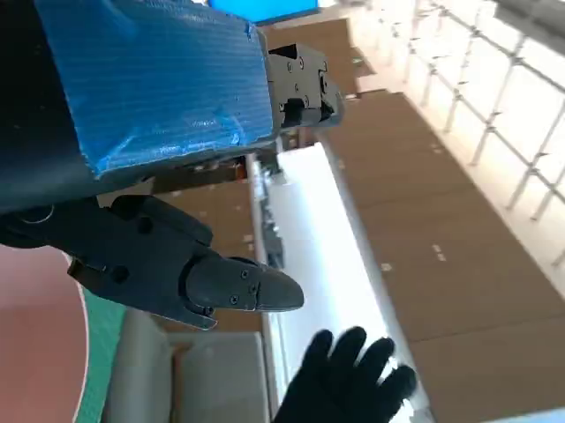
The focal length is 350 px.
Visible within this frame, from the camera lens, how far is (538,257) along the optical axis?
2.183 m

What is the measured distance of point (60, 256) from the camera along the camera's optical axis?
289 millimetres

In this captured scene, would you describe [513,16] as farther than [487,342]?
Yes

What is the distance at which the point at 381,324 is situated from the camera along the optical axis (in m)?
1.947

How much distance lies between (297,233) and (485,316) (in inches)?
50.93

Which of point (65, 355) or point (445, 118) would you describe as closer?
point (65, 355)

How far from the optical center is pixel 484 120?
9.348 feet

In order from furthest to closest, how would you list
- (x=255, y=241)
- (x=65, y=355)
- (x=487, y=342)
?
1. (x=255, y=241)
2. (x=487, y=342)
3. (x=65, y=355)

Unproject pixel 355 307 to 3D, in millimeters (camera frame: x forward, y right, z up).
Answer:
(2067, 442, -565)

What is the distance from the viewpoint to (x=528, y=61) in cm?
242.9

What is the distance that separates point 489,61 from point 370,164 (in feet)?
4.525

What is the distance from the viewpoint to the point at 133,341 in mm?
1166

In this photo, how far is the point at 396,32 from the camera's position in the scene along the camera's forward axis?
3.871 metres

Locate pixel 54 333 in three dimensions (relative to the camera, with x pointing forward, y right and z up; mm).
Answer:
(296, -196, -104)

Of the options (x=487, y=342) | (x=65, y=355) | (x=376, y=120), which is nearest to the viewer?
(x=65, y=355)

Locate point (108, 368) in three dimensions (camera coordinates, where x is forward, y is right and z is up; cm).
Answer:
(49.0, -24.7, -22.2)

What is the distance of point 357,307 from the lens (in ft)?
6.787

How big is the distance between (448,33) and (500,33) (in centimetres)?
63.5

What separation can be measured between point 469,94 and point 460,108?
13.7 cm

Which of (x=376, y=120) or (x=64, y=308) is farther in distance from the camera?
(x=376, y=120)

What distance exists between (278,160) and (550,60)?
2073 mm

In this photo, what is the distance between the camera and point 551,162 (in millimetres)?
2353

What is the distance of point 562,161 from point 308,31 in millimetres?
2303
